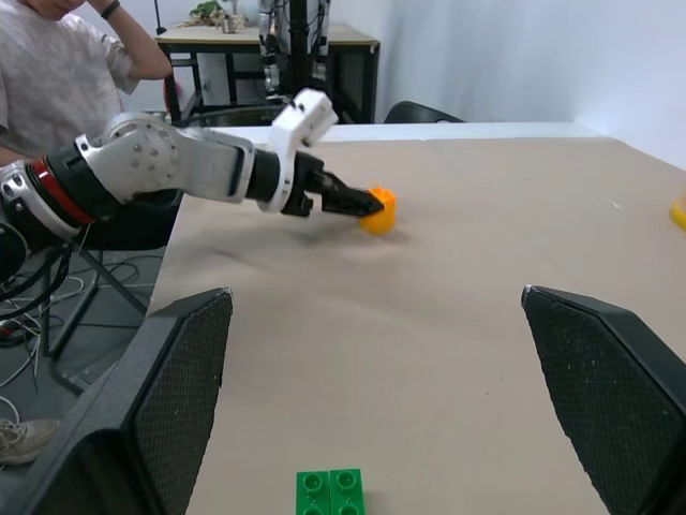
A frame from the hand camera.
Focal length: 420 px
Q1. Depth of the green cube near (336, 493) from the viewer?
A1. 18.8 centimeters

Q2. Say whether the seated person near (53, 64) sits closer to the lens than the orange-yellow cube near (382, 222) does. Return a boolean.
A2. false

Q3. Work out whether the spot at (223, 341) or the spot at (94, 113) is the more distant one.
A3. the spot at (94, 113)

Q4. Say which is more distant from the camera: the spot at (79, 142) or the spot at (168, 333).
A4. the spot at (79, 142)

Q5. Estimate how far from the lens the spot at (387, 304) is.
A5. 35.8 centimeters

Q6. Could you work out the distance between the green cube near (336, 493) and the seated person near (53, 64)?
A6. 111.2 centimeters

